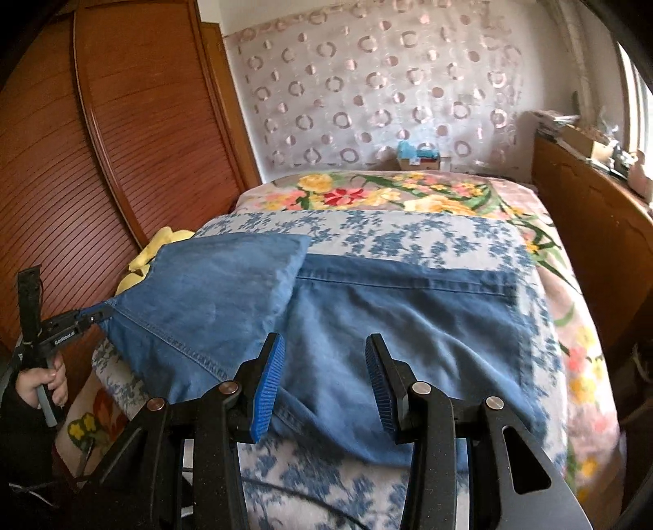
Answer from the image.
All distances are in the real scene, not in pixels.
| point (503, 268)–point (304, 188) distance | 1.20 m |
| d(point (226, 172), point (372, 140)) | 1.22 m |
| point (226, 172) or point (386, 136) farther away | Point (386, 136) |
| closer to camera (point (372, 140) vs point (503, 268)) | Point (503, 268) |
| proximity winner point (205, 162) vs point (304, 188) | Point (205, 162) |
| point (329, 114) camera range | 1.76 m |
